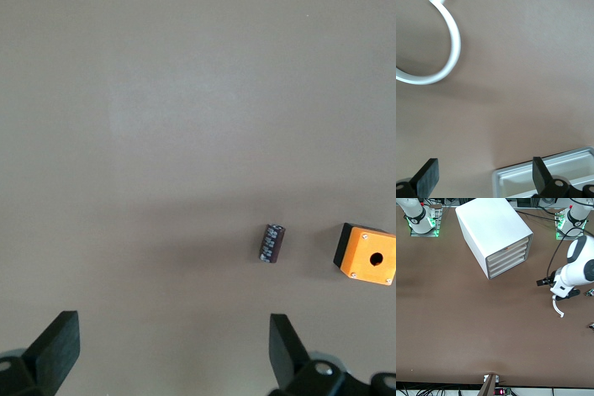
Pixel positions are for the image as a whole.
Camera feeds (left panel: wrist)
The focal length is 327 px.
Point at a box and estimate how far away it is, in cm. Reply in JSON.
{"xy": [369, 255], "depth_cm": 51.1}
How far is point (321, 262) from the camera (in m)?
0.580
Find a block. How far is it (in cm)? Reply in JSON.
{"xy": [272, 242], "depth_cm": 54.7}
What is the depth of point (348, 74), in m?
0.520
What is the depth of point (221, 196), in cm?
55.8
